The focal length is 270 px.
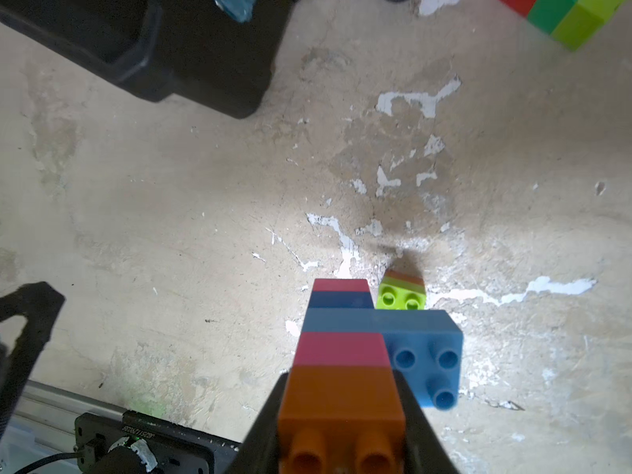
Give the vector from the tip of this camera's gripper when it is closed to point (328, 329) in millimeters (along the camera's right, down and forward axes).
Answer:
(-3, -15, 16)

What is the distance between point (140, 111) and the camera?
28.9 cm

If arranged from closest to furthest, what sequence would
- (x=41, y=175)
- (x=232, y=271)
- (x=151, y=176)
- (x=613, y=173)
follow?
(x=613, y=173) < (x=232, y=271) < (x=151, y=176) < (x=41, y=175)

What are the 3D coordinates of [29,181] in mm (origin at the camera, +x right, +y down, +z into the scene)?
(-351, -64, 358)

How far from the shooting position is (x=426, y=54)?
192 millimetres

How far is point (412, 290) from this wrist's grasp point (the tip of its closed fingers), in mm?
99

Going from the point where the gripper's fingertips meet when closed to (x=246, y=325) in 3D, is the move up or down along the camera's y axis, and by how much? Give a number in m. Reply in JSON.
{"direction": "down", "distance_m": 0.031}

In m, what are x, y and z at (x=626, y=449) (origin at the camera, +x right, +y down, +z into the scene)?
(0.222, 0.142, 0.173)

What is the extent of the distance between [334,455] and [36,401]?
535 millimetres

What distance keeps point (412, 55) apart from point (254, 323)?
25.7cm

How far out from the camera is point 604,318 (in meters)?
0.170

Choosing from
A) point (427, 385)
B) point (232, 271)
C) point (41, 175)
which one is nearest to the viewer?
point (427, 385)

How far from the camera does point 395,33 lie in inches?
7.81

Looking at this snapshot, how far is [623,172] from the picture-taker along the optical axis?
0.159 metres

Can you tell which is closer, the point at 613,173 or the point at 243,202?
the point at 613,173

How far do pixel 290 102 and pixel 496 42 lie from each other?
160mm

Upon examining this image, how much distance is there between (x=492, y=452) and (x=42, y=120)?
0.563 metres

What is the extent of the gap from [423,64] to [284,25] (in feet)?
0.386

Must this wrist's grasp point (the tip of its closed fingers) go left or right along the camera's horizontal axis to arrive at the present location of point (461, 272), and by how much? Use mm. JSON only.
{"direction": "right", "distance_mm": 105}

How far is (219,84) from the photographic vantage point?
0.613ft

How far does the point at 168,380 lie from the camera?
0.314 meters

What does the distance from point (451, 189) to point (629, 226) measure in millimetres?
114

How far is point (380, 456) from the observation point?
0.066 meters

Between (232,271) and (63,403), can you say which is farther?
(63,403)

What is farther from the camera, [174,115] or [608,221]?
[174,115]

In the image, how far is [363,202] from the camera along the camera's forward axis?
0.219 meters

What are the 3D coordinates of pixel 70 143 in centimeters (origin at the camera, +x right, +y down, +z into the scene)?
(-27.8, -10.0, 32.7)
